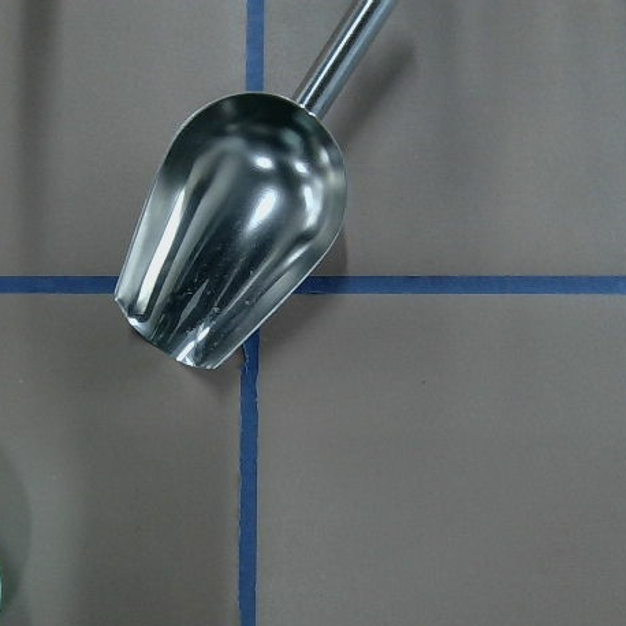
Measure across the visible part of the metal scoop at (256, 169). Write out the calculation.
Actual span: about 9.5 cm
Edges: (175, 138), (345, 204)
Span in pixels = sqrt((345 - 175)^2 + (204 - 138)^2) = 182 px
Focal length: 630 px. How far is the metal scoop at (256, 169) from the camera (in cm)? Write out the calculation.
Distance from the camera = focal length * actual span / span in pixels = 630 * 9.5 / 182 = 32.9 cm
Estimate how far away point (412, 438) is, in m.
0.348
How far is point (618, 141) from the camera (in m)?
0.343
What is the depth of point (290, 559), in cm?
35.3
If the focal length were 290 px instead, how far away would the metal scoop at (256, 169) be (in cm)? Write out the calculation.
Distance from the camera = focal length * actual span / span in pixels = 290 * 9.5 / 182 = 15.1 cm
